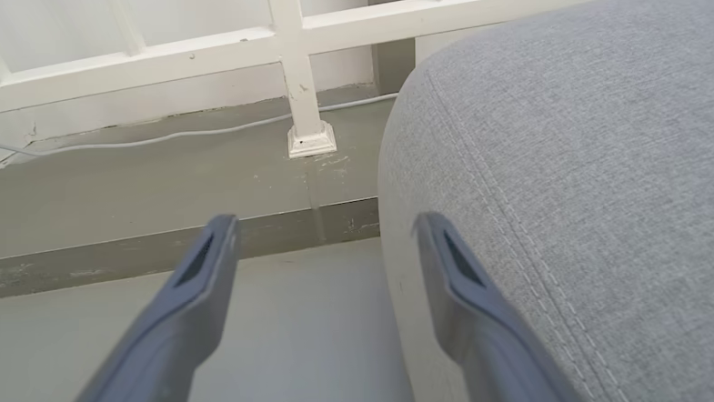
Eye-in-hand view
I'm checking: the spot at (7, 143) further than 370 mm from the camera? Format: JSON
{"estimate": true}
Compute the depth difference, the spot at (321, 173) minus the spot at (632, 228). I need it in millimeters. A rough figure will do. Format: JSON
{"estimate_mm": 461}
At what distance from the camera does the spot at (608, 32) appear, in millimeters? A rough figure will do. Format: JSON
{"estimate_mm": 256}
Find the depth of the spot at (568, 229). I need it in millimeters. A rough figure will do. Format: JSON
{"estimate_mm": 178}
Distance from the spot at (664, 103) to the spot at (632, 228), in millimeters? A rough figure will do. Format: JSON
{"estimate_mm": 72}
